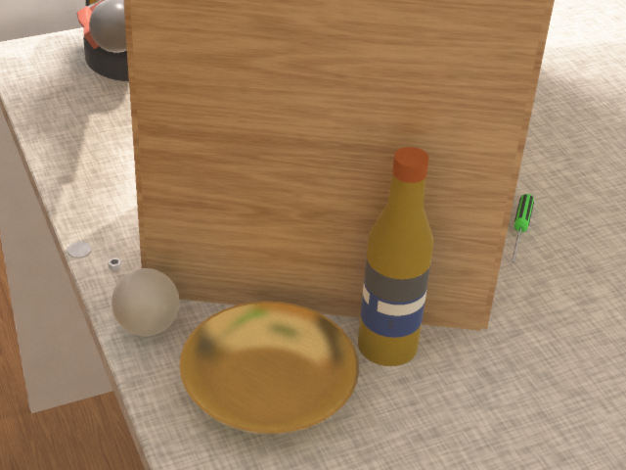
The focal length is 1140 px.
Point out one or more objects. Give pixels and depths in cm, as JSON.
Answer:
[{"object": "bottle", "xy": [397, 266], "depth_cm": 103.2}, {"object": "bowl", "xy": [269, 367], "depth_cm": 110.0}, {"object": "ball", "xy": [145, 302], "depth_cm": 108.6}, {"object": "screwdriver", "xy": [522, 217], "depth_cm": 127.8}]

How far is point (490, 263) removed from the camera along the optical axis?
1102 mm

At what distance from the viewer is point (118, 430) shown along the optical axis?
80.55 inches

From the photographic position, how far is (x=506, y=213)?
1066 millimetres

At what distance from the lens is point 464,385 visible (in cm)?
110.1

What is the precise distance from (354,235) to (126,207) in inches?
12.42

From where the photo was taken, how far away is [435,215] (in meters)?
1.071

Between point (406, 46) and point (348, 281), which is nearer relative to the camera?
point (406, 46)

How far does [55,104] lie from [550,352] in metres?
0.695

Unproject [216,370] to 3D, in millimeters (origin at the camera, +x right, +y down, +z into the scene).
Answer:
(-92, 130, 1089)

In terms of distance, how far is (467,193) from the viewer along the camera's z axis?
1.050 m

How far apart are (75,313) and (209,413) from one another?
3.280ft

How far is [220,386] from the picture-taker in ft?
3.538

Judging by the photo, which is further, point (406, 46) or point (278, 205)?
point (278, 205)

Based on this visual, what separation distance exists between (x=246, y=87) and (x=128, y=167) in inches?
14.94

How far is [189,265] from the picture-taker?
3.746ft

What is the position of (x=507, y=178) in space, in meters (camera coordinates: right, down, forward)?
(0.176, -0.051, 1.035)
